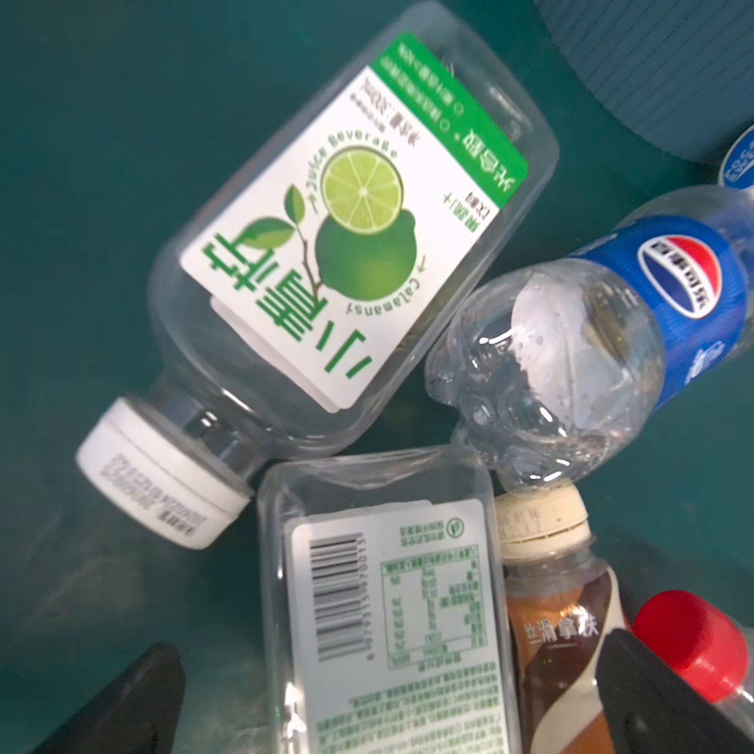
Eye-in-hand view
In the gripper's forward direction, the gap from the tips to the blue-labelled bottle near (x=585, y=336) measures 4.8 centimeters.
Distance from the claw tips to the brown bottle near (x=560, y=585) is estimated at 7.0 centimeters.
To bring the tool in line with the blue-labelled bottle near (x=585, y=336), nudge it right.
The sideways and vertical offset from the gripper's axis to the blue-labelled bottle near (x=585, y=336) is 5.6 centimeters to the right and 5.3 centimeters up.
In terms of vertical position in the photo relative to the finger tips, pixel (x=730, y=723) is further down.
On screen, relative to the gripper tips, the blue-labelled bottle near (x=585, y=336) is higher.
